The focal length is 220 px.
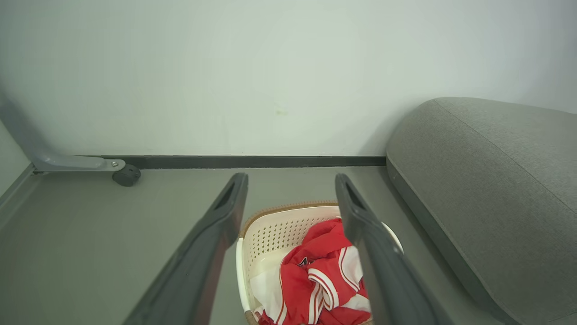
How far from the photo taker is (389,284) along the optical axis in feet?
0.211

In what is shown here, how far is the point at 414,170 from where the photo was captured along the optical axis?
62.2 centimetres

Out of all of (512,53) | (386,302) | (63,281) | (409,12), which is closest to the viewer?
(386,302)

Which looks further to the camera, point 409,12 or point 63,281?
point 409,12

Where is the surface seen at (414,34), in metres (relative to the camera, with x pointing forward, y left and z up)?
(0.538, -0.318, 0.348)

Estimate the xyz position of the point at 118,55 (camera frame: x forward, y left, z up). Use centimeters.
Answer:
(45.6, 36.8, 25.3)

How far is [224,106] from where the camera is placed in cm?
58.5

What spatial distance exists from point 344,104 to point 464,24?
0.359 metres

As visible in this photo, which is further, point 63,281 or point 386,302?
point 63,281

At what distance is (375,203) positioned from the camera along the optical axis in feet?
2.369

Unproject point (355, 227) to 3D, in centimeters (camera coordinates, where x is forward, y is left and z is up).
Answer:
(9.1, -2.8, -2.3)

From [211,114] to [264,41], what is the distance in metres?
0.230

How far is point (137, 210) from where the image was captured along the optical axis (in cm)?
56.2

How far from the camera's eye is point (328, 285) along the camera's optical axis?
0.406 meters

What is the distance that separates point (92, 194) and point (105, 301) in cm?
30.2

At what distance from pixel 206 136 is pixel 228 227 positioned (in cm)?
60.2

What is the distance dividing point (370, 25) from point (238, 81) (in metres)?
0.345

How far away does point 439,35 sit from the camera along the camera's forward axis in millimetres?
549

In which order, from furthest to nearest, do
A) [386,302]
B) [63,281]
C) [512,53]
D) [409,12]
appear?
1. [512,53]
2. [409,12]
3. [63,281]
4. [386,302]

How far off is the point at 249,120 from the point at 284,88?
0.132 metres

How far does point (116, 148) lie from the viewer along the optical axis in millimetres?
601

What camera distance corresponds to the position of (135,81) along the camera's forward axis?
498mm

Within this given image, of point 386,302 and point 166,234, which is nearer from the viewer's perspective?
point 386,302
